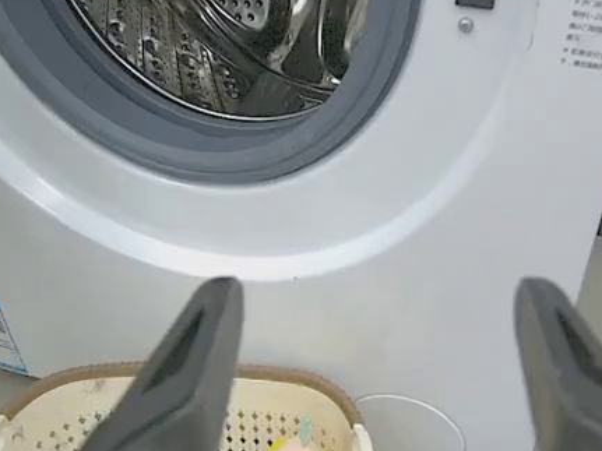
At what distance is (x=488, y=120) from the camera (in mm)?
428

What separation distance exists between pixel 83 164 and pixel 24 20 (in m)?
0.116

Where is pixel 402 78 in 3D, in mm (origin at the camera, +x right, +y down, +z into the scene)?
(66, -94, 443)

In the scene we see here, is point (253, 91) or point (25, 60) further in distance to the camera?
point (253, 91)

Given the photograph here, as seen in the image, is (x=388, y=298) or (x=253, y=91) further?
(x=253, y=91)

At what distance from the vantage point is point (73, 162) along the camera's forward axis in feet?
1.919

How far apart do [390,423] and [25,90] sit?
0.410 meters

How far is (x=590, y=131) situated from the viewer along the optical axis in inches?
15.52

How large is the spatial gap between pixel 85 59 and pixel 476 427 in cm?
45.3

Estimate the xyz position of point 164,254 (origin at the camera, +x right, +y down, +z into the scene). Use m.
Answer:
(-0.115, 0.026, 0.591)

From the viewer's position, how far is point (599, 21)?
1.182 ft

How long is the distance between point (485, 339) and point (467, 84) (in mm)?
198

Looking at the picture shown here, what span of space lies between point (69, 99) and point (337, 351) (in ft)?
0.957

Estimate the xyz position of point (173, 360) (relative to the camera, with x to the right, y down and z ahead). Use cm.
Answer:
(-1.7, 1.9, 9.5)

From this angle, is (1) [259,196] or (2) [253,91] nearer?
(1) [259,196]

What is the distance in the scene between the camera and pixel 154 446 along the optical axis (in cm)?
7.9

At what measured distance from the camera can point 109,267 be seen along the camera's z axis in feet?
2.010

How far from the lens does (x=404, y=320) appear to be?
52.9cm

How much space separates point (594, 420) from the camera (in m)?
0.078

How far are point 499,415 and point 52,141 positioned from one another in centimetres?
43.1

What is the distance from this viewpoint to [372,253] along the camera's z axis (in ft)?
1.655
